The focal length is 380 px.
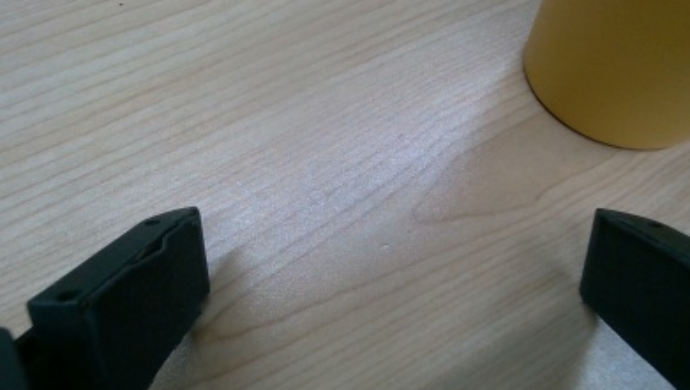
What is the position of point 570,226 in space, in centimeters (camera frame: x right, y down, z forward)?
(6.1, 0.9, 10.1)

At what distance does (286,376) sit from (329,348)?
11 mm

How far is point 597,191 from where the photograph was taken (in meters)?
0.106

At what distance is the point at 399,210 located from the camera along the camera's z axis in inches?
4.12

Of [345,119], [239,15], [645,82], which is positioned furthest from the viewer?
[239,15]

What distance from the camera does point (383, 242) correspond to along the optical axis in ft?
0.331

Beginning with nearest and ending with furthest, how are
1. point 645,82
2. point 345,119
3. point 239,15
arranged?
1. point 645,82
2. point 345,119
3. point 239,15

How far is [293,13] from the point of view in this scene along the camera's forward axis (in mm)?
138

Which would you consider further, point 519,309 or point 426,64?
point 426,64

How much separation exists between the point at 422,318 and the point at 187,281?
5.4 cm

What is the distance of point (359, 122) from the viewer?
11.8 cm

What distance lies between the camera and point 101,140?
4.61 inches

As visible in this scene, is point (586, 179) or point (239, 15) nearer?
point (586, 179)

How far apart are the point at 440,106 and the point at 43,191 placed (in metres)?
0.119

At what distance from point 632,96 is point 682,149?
0.036 metres

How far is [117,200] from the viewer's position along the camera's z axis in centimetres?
10.8

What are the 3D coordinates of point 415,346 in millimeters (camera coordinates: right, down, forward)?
(17, 36, 90)

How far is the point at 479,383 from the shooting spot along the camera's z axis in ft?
0.283

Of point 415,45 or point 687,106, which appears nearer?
point 687,106

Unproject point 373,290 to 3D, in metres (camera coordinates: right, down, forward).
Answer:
(0.007, 0.024, 0.096)

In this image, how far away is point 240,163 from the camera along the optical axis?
11.2 centimetres

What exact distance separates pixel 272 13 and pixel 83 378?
12.4 cm
